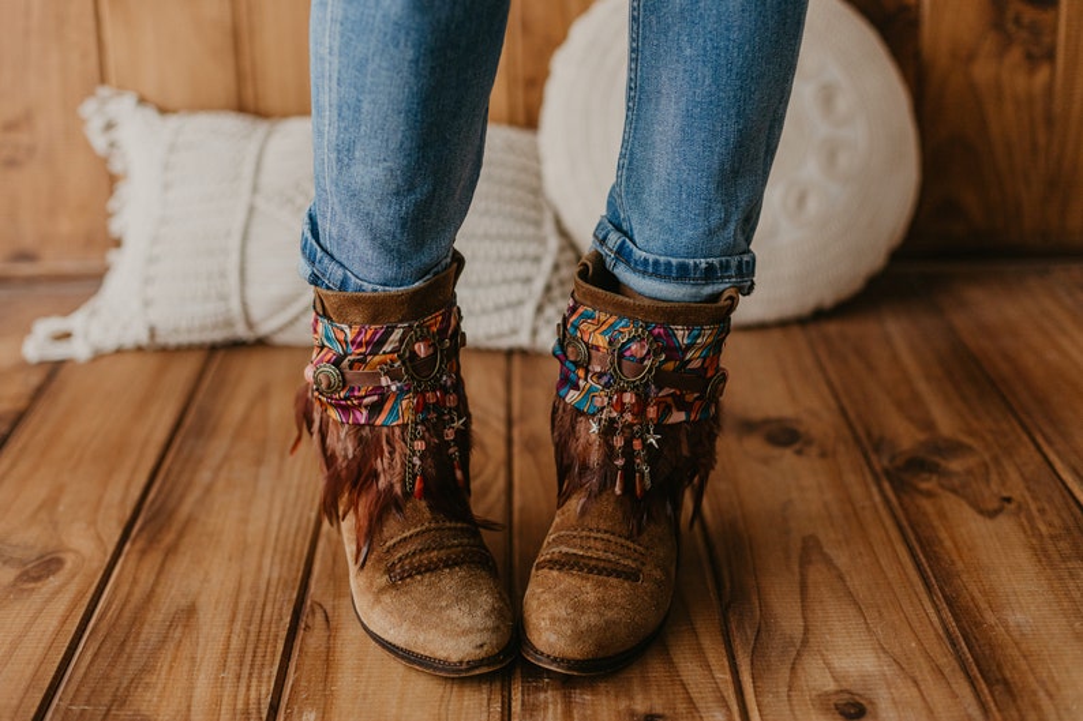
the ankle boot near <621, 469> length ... 28cm
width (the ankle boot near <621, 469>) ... 11cm
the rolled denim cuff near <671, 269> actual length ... 12cm
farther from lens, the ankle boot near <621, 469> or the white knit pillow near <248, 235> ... the white knit pillow
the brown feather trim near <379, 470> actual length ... 16cm
